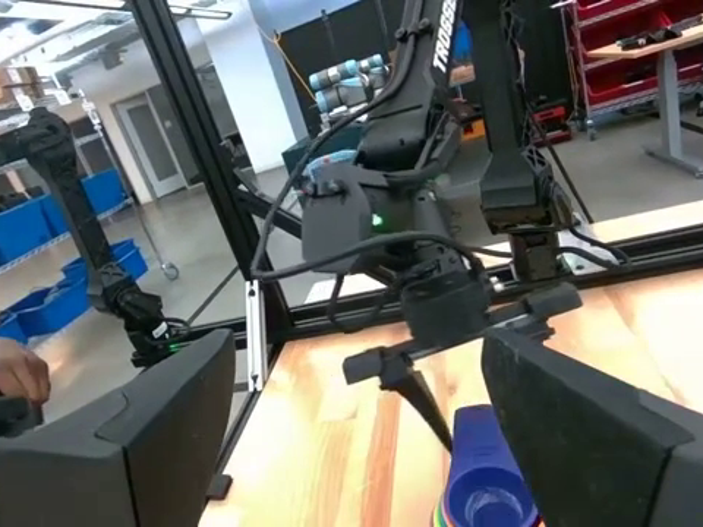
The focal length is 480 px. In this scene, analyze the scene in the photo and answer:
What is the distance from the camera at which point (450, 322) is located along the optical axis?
327 mm

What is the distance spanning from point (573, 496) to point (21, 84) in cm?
392.8

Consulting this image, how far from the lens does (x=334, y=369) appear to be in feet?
1.949

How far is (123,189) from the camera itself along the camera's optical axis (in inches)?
135.69

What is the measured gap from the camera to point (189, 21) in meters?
4.751

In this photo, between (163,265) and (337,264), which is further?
(163,265)

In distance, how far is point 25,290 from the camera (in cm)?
327.4

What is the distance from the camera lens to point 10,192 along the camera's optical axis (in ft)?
9.802

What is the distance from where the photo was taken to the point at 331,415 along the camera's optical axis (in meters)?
0.516

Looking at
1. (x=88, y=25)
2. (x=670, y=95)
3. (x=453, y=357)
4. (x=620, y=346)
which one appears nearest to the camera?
(x=620, y=346)

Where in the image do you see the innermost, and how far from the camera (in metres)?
(484, 469), 0.307 metres

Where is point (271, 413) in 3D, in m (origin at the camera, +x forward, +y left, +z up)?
(0.550, 0.095, -0.177)

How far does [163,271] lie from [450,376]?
356.1 cm

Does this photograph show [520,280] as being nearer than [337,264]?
No

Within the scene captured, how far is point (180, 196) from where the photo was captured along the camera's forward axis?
16.191 ft

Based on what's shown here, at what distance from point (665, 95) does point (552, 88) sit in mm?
994

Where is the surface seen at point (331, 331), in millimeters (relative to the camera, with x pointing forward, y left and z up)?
(677, 30, -97)

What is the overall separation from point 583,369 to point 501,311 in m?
0.301
